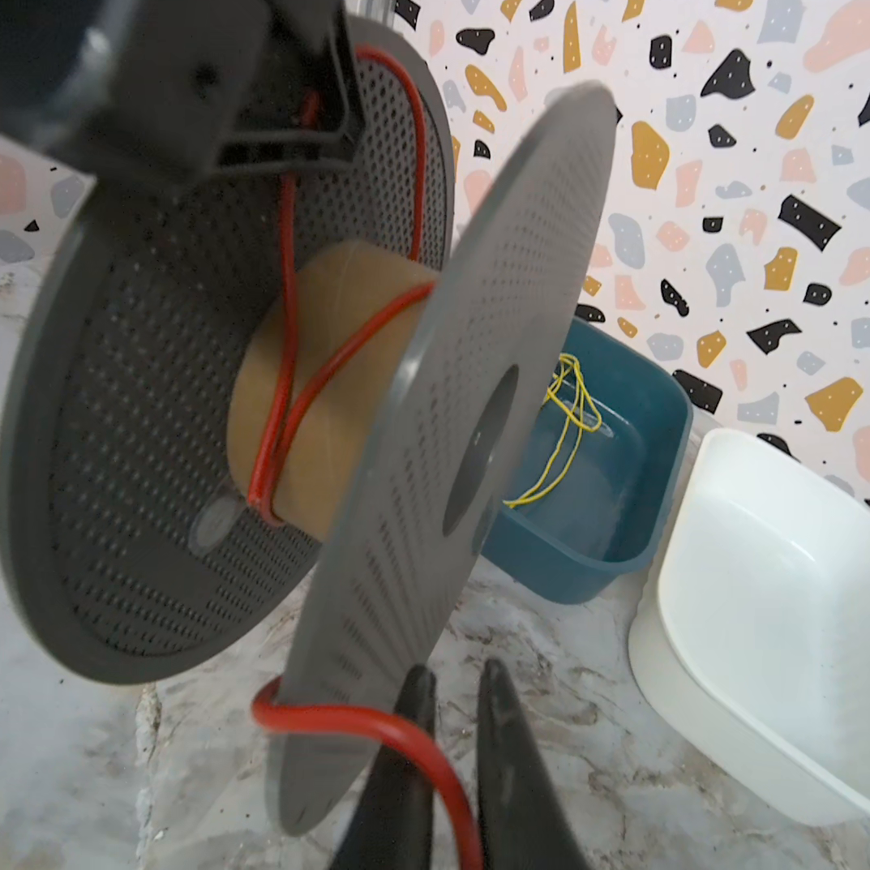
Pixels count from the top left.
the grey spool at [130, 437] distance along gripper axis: 4.2 centimeters
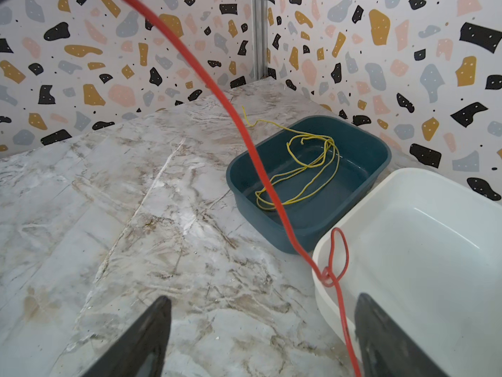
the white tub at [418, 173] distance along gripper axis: 23.3 centimeters
